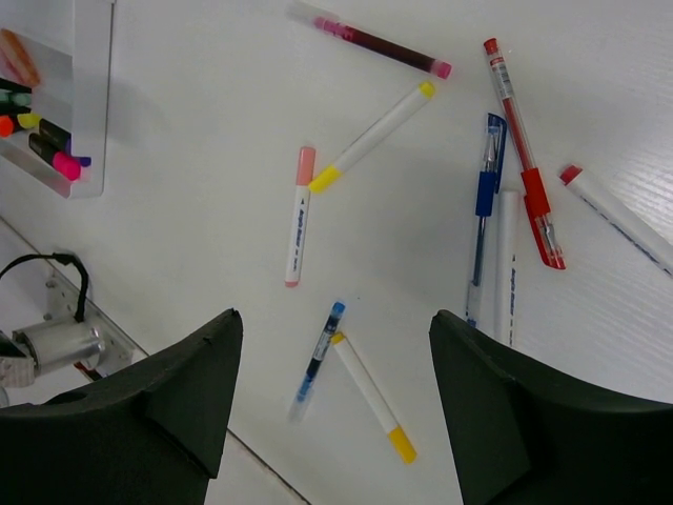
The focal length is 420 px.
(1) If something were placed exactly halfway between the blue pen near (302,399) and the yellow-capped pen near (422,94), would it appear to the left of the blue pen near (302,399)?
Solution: No.
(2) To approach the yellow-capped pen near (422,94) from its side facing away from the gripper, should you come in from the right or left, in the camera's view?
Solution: Right.
